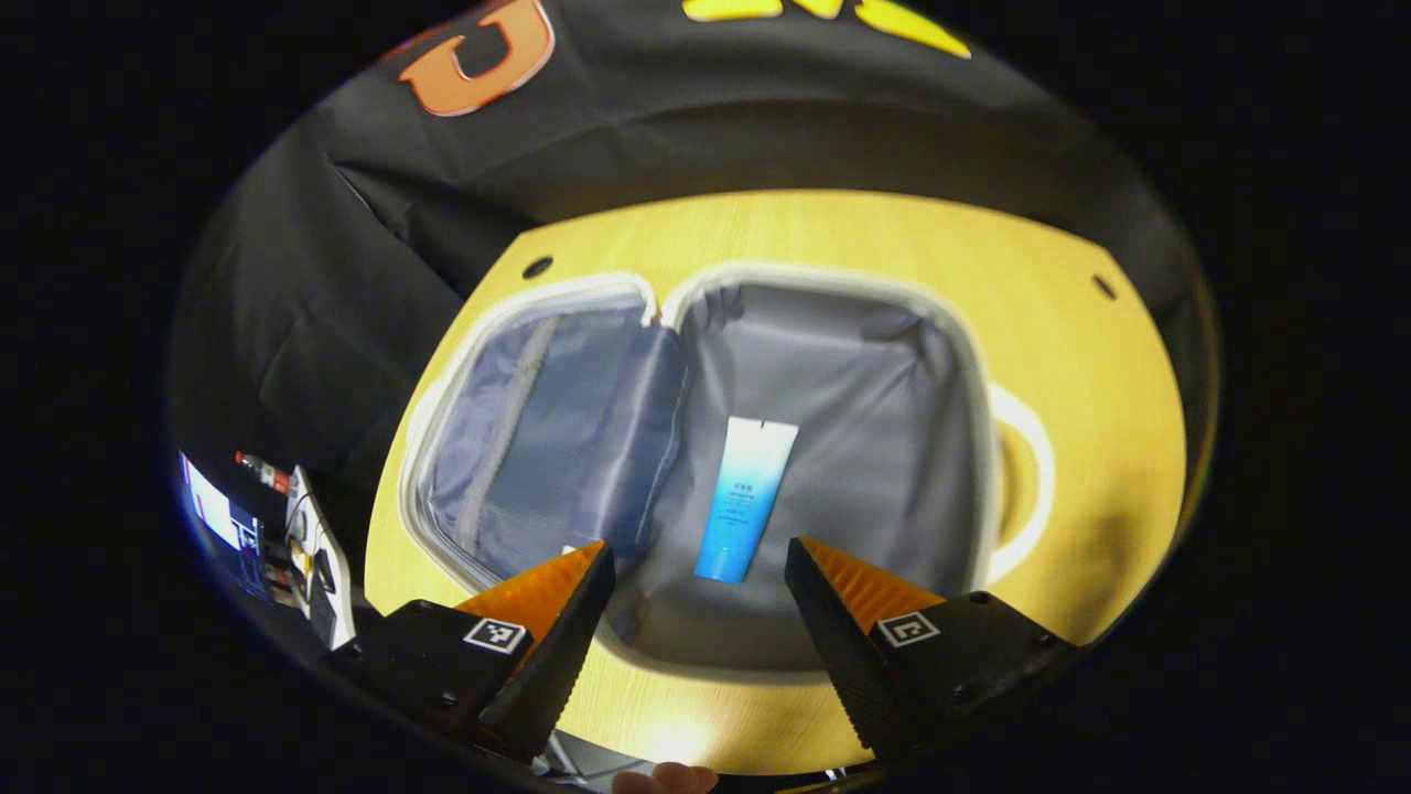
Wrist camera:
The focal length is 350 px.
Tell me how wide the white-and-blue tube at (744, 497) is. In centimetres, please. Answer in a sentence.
The breadth of the white-and-blue tube at (744, 497) is about 3.8 cm.
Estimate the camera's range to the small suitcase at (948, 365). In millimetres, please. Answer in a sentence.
The small suitcase at (948, 365) has a depth from the camera of 194 mm.
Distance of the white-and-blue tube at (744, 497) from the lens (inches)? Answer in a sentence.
Relative to the camera, the white-and-blue tube at (744, 497) sits at a depth of 8.3 in.
